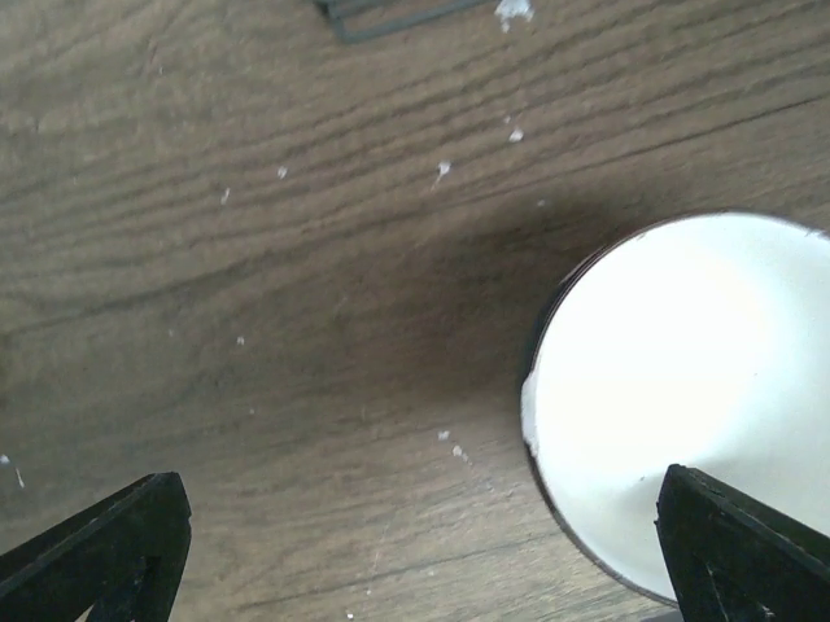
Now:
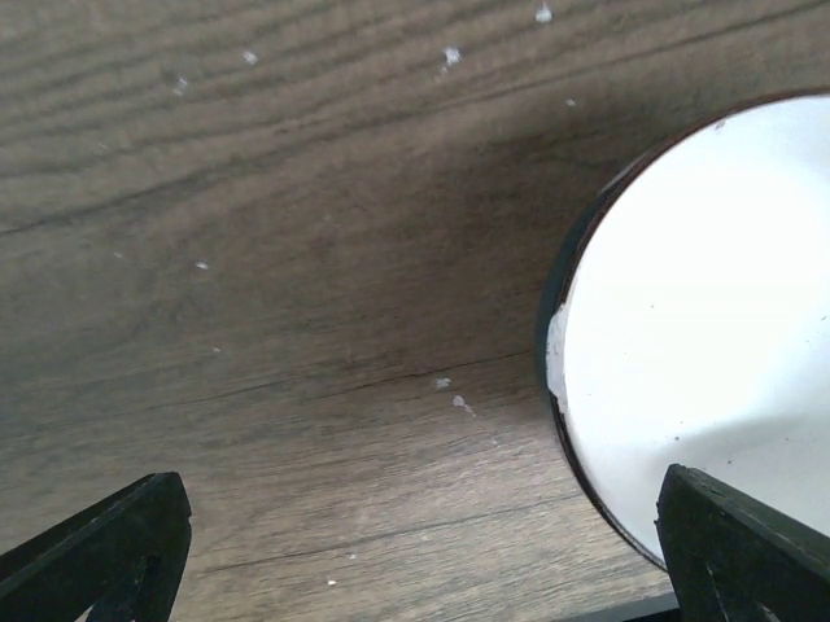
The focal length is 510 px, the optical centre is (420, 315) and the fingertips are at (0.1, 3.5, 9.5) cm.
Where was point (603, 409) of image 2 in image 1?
[576, 454]
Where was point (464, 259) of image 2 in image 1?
[459, 331]
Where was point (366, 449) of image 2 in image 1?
[379, 494]
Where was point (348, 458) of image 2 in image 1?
[363, 502]
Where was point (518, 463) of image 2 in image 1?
[509, 504]
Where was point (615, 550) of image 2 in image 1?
[598, 580]
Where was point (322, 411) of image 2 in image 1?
[341, 462]
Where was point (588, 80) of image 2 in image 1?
[553, 185]
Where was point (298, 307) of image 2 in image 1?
[321, 374]
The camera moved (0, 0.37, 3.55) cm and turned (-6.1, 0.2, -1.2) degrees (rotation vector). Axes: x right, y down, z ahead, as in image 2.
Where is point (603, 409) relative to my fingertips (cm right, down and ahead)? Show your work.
In image 1: (576, 454)
Lens distortion: small
Corrected for the turn = (576, 454) rotated by (6.1, -0.2, 1.2) degrees = (568, 400)
Parallax in x = 568 - 603 = -35 px
Pixels from centre = 568 - 420 = 148 px
Depth = (focal length * move right - pixels from centre * move ahead) / parallax = (510 * 0 - 148 * 3.55) / (-35) = (0 - 525.4) / (-35) = -525.4 / (-35) = 15.0 cm
Right of the camera = (x - centre x) * depth / focal length = (603 - 420) * 15.0 / 510 = 5.4 cm
Down from the camera = (y - centre y) * depth / focal length = (409 - 315) * 15.0 / 510 = 2.8 cm
From the fingertips = (right, down, depth) - fingertips = (5.4, 2.8, 15.0) - (0.1, 3.5, 9.5) = (5.3, -0.7, 5.5) cm
Between the fingers? no
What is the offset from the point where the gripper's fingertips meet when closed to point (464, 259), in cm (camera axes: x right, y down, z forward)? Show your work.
In image 1: (459, 331)
Lens distortion: small
Corrected for the turn = (459, 331) rotated by (6.1, -0.2, 1.2) degrees = (458, 277)
Parallax in y = 277 - 259 = 18 px
Pixels from centre = 277 - 315 = -38 px
Depth = (focal length * move down - pixels from centre * move ahead) / parallax = (510 * 0.37 - (-38) * 3.55) / 18 = (188.7 - (-134.9)) / 18 = 323.6 / 18 = 18.0 cm
Right of the camera = (x - centre x) * depth / focal length = (464 - 420) * 18.0 / 510 = 1.6 cm
Down from the camera = (y - centre y) * depth / focal length = (259 - 315) * 18.0 / 510 = -2.0 cm
From the fingertips = (right, down, depth) - fingertips = (1.6, -2.0, 18.0) - (0.1, 3.5, 9.5) = (1.5, -5.5, 8.5) cm
Between the fingers? no
